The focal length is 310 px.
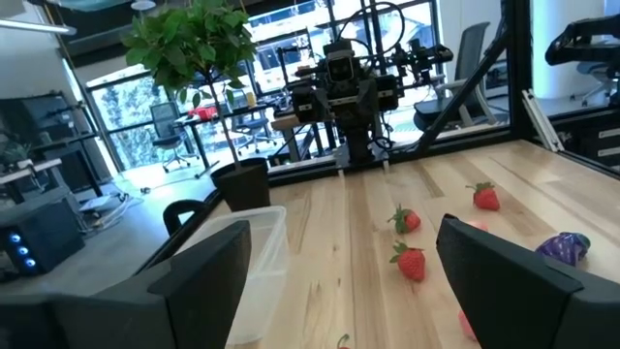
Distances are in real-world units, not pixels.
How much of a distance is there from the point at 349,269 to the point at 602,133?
64.1 cm

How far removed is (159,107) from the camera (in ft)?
14.35

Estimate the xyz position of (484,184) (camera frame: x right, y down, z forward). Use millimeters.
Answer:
(255, 10, 463)

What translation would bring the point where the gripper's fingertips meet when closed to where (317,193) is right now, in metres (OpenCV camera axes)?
(-0.001, 0.015, 0.572)

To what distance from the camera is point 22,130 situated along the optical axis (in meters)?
3.27

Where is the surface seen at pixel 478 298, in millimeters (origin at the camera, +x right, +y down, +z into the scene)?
(44, 32, 84)

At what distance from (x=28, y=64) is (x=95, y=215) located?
2.04 metres

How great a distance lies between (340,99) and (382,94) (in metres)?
0.07

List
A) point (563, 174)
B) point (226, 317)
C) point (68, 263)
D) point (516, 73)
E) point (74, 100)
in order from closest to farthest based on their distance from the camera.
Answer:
point (226, 317) → point (563, 174) → point (516, 73) → point (68, 263) → point (74, 100)

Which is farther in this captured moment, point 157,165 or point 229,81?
point 157,165

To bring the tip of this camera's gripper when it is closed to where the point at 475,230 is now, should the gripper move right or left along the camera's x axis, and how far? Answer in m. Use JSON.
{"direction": "right", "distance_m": 0.038}

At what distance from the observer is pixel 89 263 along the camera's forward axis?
2.73 m

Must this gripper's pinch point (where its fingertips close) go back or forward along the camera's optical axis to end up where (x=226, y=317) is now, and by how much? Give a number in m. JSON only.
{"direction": "back", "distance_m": 0.024}

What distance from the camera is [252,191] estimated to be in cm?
63.1

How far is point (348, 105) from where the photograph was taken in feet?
1.90

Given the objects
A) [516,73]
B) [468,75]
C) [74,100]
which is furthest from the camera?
[74,100]

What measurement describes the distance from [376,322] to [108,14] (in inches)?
210.24

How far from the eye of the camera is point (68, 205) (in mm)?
2963

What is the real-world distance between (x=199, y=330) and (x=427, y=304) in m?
0.30

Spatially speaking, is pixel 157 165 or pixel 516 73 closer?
pixel 516 73

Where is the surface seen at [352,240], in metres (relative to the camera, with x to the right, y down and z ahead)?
(0.059, 0.095, 0.471)

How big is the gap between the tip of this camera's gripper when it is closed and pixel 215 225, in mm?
363

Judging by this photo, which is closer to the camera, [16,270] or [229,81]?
[229,81]

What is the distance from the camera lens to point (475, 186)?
1.773ft

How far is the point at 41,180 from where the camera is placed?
120.73 inches

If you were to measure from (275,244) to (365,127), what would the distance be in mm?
443

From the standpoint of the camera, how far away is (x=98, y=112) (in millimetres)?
4210
